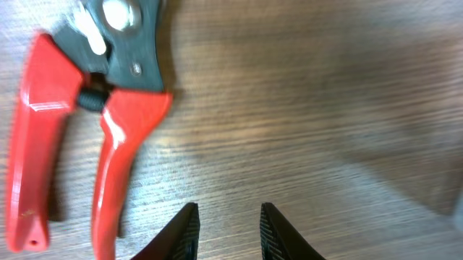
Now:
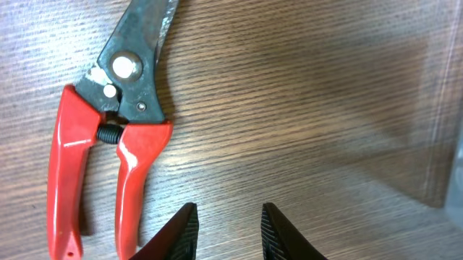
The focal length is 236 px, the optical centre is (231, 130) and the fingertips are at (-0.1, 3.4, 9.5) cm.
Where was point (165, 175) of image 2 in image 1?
[157, 158]
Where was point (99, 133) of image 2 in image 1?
[80, 98]
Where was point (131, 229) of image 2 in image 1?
[111, 217]
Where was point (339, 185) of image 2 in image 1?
[349, 184]
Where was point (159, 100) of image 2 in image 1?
[159, 64]
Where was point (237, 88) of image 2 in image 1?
[251, 63]
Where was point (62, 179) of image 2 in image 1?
[28, 152]
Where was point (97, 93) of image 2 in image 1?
[81, 46]
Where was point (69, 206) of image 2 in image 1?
[36, 185]
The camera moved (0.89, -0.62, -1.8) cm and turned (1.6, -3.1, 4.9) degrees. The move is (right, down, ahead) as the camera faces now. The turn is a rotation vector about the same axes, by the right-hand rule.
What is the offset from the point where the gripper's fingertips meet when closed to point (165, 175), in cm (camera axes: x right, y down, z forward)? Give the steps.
Match in image 1: (157, 158)
Lens distortion: small
Corrected for the turn = (157, 158) rotated by (-1.6, 3.1, -4.9) degrees = (173, 170)
Disparity in x = 173 - 165 = 8 px, too small to triangulate
Estimated depth ≈ 13.3 cm
Right of the camera = (x - centre x) × depth / focal length = (165 - 231) × 13.3 / 236 = -3.7 cm
Down from the camera = (y - centre y) × depth / focal length = (175 - 130) × 13.3 / 236 = 2.5 cm
From the fingertips = (right, down, depth) - fingertips = (-3.7, 2.5, 13.3) - (-0.1, 3.4, 9.5) = (-3.6, -0.9, 3.8) cm
Between the fingers? no
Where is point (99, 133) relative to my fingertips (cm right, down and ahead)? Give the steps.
Match in image 1: (80, 98)
Lens distortion: small, but there's too little parallax to triangulate reliably
Estimated depth ≈ 11.0 cm
Right of the camera = (x - centre x) × depth / focal length = (99 - 231) × 11.0 / 236 = -6.2 cm
Down from the camera = (y - centre y) × depth / focal length = (133 - 130) × 11.0 / 236 = 0.1 cm
From the fingertips = (right, down, depth) - fingertips = (-6.2, 0.1, 11.0) - (-0.1, 3.4, 9.5) = (-6.1, -3.3, 1.5) cm
Between the fingers? no
